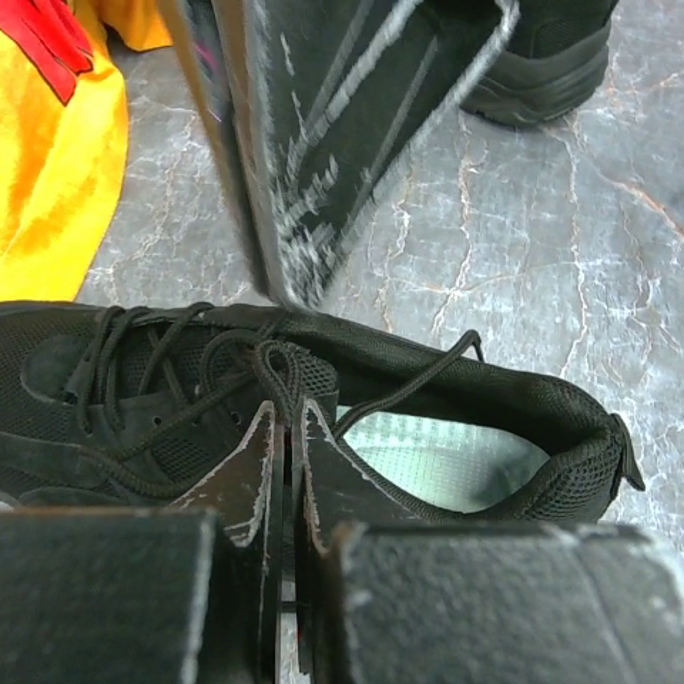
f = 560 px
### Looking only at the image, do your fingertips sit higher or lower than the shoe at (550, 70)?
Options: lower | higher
lower

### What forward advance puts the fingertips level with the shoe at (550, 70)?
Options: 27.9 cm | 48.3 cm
27.9 cm

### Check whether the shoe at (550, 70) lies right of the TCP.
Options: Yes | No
Yes

